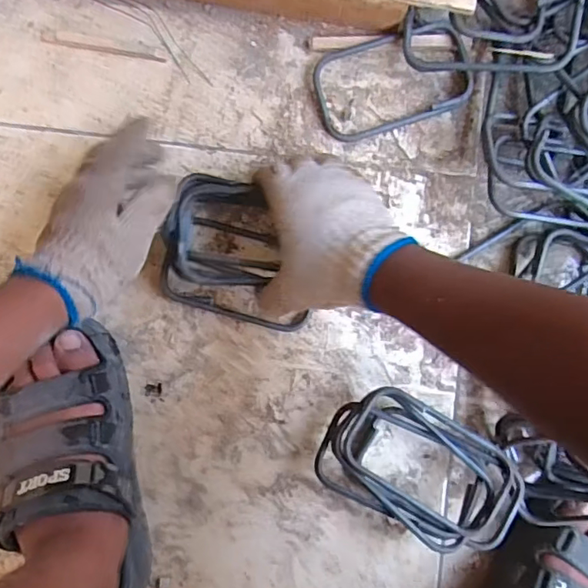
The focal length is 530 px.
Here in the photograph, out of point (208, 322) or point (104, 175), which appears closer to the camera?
point (104, 175)

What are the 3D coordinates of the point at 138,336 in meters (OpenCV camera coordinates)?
(-0.144, 0.040, 0.493)

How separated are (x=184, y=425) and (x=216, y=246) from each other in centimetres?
16.9

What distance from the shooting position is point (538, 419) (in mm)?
298

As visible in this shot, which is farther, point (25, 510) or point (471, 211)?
point (471, 211)

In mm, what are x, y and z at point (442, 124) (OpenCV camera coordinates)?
(141, -162, 507)

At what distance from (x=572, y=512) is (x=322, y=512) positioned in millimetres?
228

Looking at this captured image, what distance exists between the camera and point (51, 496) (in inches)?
15.65

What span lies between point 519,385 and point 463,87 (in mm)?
320

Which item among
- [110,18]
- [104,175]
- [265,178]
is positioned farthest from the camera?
[110,18]

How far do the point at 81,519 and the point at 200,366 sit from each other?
15.6 centimetres

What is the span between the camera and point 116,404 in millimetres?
459

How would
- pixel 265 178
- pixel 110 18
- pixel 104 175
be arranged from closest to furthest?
pixel 104 175 < pixel 265 178 < pixel 110 18

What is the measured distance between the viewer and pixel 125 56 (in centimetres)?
49.3

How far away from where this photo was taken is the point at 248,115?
499mm

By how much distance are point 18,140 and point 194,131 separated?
162mm

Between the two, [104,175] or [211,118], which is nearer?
[104,175]

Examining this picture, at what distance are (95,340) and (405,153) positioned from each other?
1.097 ft

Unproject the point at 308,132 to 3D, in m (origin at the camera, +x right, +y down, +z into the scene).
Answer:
(0.013, -0.153, 0.504)

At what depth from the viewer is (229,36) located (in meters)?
0.500

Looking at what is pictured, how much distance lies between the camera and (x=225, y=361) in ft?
1.625

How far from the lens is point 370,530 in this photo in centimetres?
50.4

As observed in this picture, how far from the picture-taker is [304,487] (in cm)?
49.9
